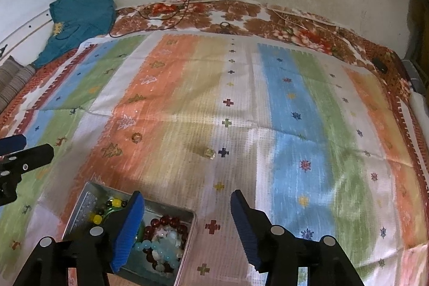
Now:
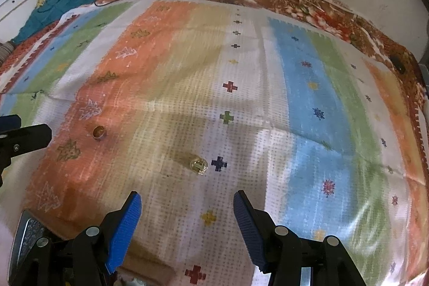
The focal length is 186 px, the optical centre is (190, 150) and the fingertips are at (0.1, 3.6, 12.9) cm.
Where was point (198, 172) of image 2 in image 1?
[209, 158]
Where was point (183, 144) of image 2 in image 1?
[198, 141]
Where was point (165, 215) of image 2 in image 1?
[189, 186]
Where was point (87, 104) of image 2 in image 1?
[123, 118]
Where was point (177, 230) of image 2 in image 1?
[198, 196]
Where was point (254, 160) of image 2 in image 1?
[247, 148]
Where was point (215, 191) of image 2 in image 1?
[222, 169]
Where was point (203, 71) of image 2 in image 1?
[209, 91]
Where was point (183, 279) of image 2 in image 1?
[203, 232]
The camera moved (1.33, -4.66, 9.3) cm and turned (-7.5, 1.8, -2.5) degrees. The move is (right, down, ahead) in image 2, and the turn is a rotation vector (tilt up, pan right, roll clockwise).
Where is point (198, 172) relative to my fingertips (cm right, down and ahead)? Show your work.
In image 1: (209, 158)
Lens distortion: small
Without the rotation = (209, 158) rotated by (7.5, -1.8, 2.5) degrees = (203, 134)
Disparity in y = 134 - 172 = -38 px
Pixels from centre = 134 - 150 = -16 px
Depth = (focal length · move down - pixels from centre · move ahead) / disparity = (186 · (-4.66) - (-16) · 9.3) / (-38) = (-866.76 - (-148.8)) / (-38) = -717.96 / (-38) = 18.9 cm
Right of the camera = (x - centre x) · depth / focal length = (198 - 190) · 18.9 / 186 = 0.8 cm
Down from the camera = (y - centre y) · depth / focal length = (172 - 150) · 18.9 / 186 = 2.2 cm
From the fingertips = (right, down, depth) - fingertips = (0.8, 2.2, 18.9) - (0.1, 3.6, 12.9) = (0.7, -1.4, 6.0) cm
If I closed now, would that point be between the fingertips? no
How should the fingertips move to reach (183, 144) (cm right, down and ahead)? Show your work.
In image 1: (198, 141)
Lens distortion: small
Without the rotation = (198, 141) rotated by (7.5, -1.8, 2.5) degrees = (193, 117)
Disparity in y = 117 - 144 = -27 px
Pixels from centre = 117 - 150 = -33 px
Depth = (focal length · move down - pixels from centre · move ahead) / disparity = (186 · (-4.66) - (-33) · 9.3) / (-27) = (-866.76 - (-306.9)) / (-27) = -559.86 / (-27) = 20.7 cm
Right of the camera = (x - centre x) · depth / focal length = (183 - 190) · 20.7 / 186 = -0.8 cm
Down from the camera = (y - centre y) · depth / focal length = (144 - 150) · 20.7 / 186 = -0.7 cm
From the fingertips = (right, down, depth) - fingertips = (-0.8, -0.7, 20.7) - (0.1, 3.6, 12.9) = (-0.9, -4.3, 7.8) cm
If I closed now, would that point be between the fingertips? no
